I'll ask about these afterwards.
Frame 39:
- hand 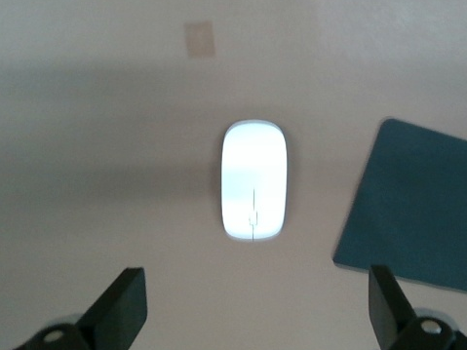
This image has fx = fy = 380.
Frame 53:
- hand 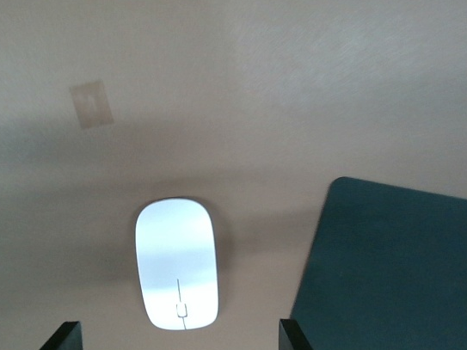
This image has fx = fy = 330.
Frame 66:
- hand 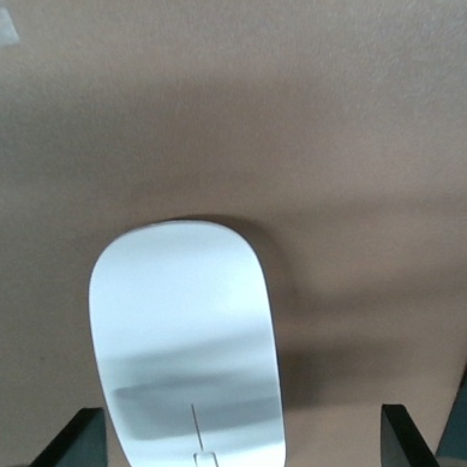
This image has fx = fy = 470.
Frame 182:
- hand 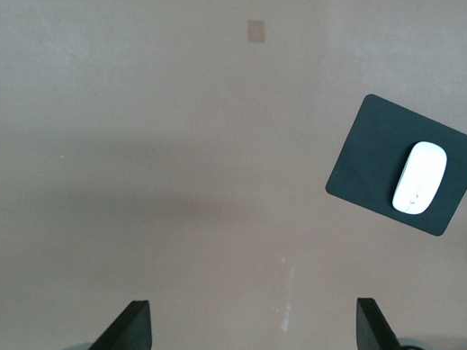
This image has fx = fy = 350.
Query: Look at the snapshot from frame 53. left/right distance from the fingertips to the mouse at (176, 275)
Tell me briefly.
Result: It's 0.4 inches left.
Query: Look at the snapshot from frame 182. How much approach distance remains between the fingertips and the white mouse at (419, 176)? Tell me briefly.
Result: Looks like 13.9 inches.
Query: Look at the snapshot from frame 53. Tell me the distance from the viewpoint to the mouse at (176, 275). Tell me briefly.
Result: I'd say 9.8 inches.
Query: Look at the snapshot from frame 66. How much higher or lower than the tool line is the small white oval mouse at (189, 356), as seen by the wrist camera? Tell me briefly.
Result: Nudge it 1.0 inches up.
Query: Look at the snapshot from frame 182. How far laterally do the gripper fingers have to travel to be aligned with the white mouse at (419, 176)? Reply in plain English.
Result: 8.7 inches right to line up with the white mouse at (419, 176).
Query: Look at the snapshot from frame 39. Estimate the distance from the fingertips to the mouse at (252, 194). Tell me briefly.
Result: The gap is 7.0 inches.
